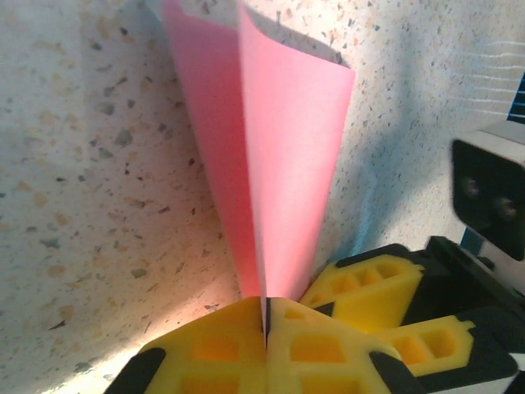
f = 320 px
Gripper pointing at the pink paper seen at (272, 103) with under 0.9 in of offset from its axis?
no
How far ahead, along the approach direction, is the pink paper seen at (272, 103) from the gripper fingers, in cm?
It's 2.8 cm.
